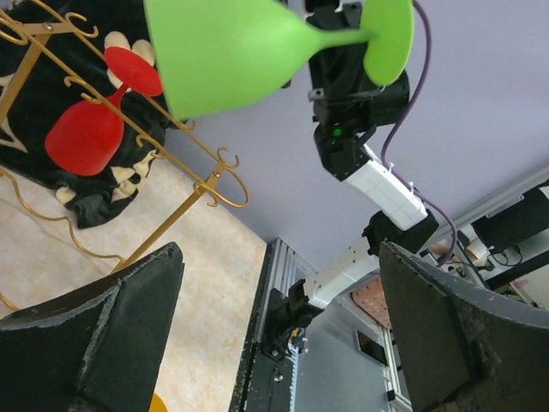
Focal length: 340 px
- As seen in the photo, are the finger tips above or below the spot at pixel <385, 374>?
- Above.
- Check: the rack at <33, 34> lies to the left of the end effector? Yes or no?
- Yes.
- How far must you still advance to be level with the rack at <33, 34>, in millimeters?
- 253 mm.
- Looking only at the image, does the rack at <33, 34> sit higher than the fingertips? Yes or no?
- Yes.
